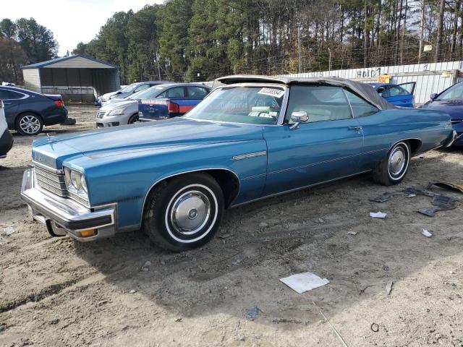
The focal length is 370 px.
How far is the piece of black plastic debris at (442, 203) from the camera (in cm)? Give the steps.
Edges: (431, 202), (456, 202)
Physical size ≈ 31.8 cm
Size in pixels = 456 - 431 = 25 px
Depth = focal length · physical size / size in pixels = 370 · 31.8 / 25 = 470.6 cm
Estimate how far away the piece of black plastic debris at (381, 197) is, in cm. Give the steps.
Edges: (370, 201), (392, 193)
Physical size ≈ 30.6 cm
Size in pixels = √((392 - 370)² + (201 - 193)²) = 23 px
Depth = focal length · physical size / size in pixels = 370 · 30.6 / 23 = 492.3 cm
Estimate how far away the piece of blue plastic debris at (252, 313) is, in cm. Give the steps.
Edges: (245, 313), (259, 313)
Physical size ≈ 9.7 cm
Size in pixels = 259 - 245 = 14 px
Depth = focal length · physical size / size in pixels = 370 · 9.7 / 14 = 256.4 cm
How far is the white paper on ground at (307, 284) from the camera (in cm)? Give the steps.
Edges: (279, 279), (329, 282)
Physical size ≈ 38.4 cm
Size in pixels = √((329 - 279)² + (282 - 279)²) = 50 px
Depth = focal length · physical size / size in pixels = 370 · 38.4 / 50 = 284.2 cm
